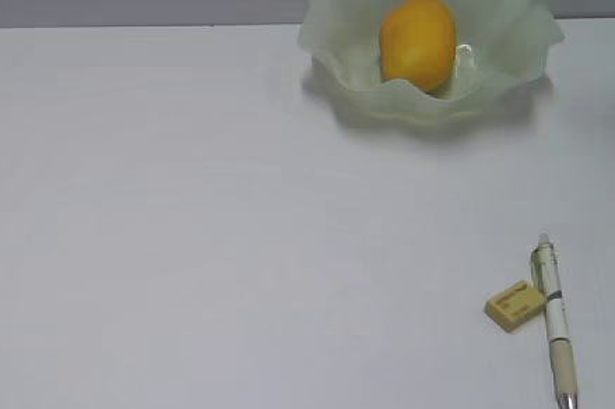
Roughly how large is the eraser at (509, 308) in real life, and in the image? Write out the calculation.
Physical size: about 3.4 cm
Endpoints: (494, 319), (538, 290)
Apparent size = sqrt((538 - 494)^2 + (319 - 290)^2) = 53 px
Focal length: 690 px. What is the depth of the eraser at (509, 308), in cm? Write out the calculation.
Depth = focal length * physical size / apparent size = 690 * 3.4 / 53 = 44.3 cm
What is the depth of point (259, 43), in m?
0.67
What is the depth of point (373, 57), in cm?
63.7
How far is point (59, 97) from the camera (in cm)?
61.7
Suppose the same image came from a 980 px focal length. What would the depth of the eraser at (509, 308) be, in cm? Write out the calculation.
Depth = focal length * physical size / apparent size = 980 * 3.4 / 53 = 62.9 cm
